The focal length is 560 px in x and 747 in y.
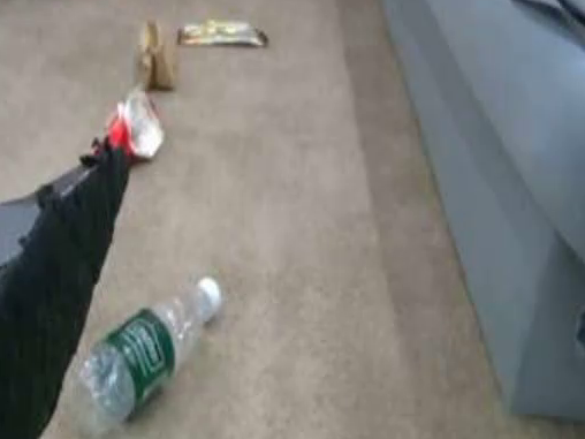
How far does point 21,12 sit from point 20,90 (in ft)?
1.215

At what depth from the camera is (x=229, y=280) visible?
2.327ft

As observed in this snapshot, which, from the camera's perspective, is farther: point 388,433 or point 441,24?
point 441,24

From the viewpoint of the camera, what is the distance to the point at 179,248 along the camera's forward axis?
2.448 feet

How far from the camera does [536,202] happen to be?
0.518 m

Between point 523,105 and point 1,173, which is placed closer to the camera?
point 523,105

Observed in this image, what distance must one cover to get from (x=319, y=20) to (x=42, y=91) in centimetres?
68.7

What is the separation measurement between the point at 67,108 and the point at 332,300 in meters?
0.582

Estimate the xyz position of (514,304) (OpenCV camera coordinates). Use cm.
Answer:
(22.6, 6.5, 57.0)

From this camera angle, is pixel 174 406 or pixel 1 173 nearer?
pixel 174 406

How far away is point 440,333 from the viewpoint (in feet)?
2.180

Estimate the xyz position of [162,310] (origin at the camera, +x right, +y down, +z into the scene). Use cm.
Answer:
(-13.0, 6.8, 57.6)

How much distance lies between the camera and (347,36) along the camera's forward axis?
1342 mm

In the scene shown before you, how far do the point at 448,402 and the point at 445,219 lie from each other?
27.7cm

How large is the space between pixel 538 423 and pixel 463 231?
0.217 meters

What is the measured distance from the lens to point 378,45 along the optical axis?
1.316 metres

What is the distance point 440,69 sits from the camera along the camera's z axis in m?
0.848

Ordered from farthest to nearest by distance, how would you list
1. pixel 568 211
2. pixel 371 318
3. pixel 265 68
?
pixel 265 68, pixel 371 318, pixel 568 211

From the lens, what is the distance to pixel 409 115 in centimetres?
105.8

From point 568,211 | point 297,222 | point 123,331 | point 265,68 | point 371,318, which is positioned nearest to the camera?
point 568,211

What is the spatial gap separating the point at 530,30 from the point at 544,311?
0.658ft

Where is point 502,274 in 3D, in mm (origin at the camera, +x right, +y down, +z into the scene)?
(227, 44, 603)

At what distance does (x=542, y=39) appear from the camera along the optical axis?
1.641 ft
